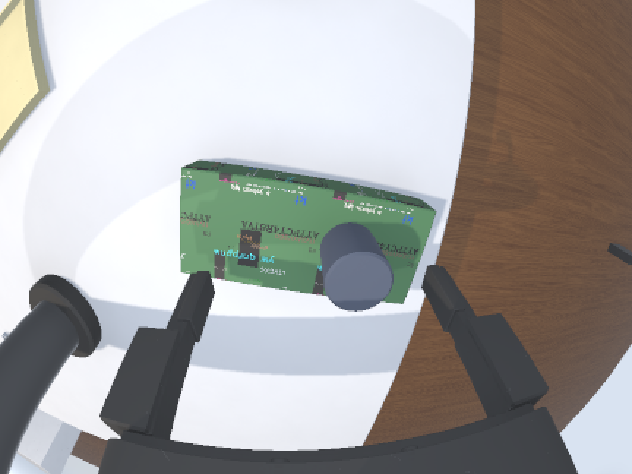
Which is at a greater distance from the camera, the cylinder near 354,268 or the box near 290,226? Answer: The box.
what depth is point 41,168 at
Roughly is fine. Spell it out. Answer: Fifteen centimetres.
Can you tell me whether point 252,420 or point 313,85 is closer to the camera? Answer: Point 313,85.
